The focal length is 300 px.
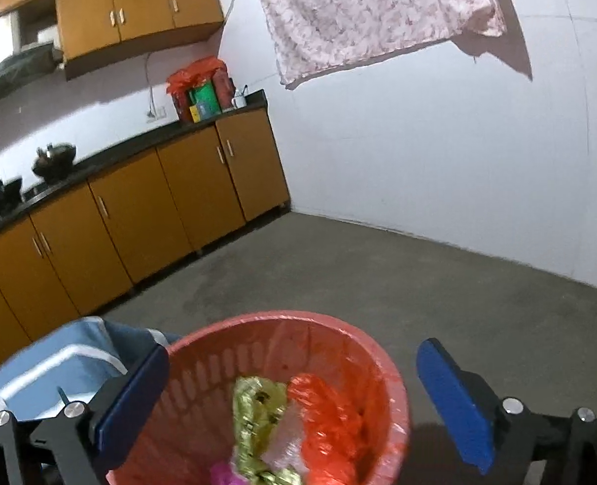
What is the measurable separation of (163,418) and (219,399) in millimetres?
84

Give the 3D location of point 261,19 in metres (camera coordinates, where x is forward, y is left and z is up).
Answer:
(1.433, 0.215, 1.324)

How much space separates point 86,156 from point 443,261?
2.20 meters

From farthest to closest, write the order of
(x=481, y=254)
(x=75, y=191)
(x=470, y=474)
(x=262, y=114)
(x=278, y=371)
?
(x=262, y=114) → (x=75, y=191) → (x=481, y=254) → (x=470, y=474) → (x=278, y=371)

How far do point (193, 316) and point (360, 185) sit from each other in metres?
1.03

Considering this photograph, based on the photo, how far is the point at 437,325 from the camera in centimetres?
87.9

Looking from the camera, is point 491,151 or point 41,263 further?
point 41,263

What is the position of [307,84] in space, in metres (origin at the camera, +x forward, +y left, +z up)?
(1.448, -0.048, 0.836)

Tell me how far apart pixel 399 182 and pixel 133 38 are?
5.803 feet

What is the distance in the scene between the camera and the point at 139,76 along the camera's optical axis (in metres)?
1.73

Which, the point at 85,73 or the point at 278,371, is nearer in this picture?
the point at 278,371

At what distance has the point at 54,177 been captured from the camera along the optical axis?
51.70 inches

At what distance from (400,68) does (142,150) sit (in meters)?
1.31

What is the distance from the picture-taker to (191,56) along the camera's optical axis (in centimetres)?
191.4

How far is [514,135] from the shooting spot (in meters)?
0.80

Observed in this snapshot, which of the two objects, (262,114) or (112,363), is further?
(262,114)

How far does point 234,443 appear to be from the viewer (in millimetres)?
337

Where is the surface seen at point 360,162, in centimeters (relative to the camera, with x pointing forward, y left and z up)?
(145.4, -30.5, 39.6)

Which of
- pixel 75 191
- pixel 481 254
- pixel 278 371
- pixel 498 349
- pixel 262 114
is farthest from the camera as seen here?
pixel 262 114

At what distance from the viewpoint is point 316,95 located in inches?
56.72

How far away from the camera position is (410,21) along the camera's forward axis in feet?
2.81

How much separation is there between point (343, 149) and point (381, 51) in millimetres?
561

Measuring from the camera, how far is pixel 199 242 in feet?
5.74
